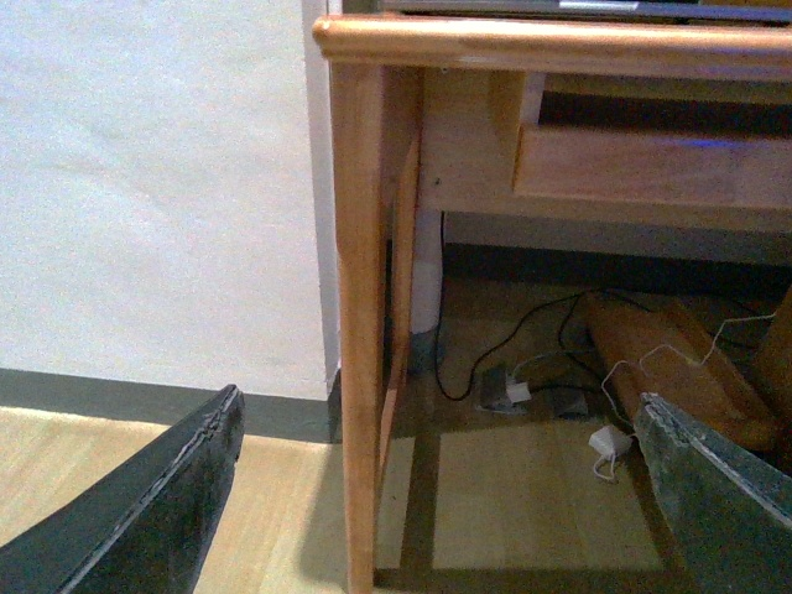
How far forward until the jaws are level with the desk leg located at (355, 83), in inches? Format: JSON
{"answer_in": 11.5}
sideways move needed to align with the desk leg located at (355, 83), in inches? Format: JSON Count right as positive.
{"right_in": -1.4}
